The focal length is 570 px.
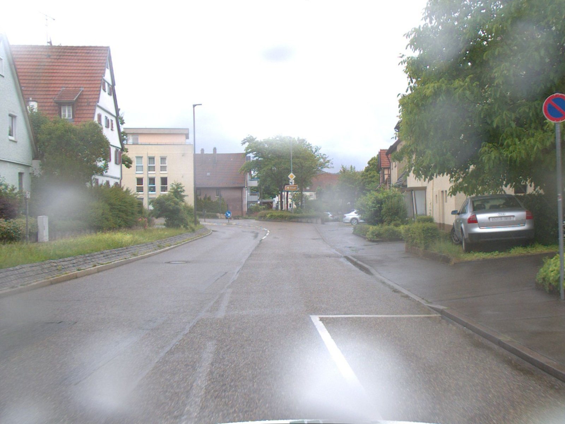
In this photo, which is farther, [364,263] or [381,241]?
[381,241]

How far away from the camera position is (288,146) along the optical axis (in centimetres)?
6481

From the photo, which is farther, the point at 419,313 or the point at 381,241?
the point at 381,241

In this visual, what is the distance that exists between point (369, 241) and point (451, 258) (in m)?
11.9

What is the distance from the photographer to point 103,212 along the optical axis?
3011 cm

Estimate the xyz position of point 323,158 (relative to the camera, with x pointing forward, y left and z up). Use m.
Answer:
(61.58, -4.46, 5.57)

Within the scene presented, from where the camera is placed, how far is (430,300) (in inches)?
379

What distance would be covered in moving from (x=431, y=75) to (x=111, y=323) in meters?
11.1

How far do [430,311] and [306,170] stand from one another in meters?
58.7

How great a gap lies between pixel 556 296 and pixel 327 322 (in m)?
3.73

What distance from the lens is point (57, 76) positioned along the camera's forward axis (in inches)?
1632

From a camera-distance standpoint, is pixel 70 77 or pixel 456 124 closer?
pixel 456 124

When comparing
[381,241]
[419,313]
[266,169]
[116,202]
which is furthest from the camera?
[266,169]

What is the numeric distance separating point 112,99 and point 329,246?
27.2 meters

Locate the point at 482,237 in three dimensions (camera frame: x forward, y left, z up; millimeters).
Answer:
(14052, -5006, -609)

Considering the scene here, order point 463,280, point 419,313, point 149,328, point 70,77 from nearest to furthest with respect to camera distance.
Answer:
point 149,328 → point 419,313 → point 463,280 → point 70,77

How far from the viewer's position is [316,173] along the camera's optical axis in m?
63.9

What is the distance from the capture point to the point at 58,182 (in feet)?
92.5

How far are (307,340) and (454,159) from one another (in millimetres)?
12531

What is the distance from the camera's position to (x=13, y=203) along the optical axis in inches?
859

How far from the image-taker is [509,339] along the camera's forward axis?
21.1 ft

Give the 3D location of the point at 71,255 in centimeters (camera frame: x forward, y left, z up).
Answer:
(1394, 508, -100)

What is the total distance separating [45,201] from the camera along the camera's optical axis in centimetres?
2821
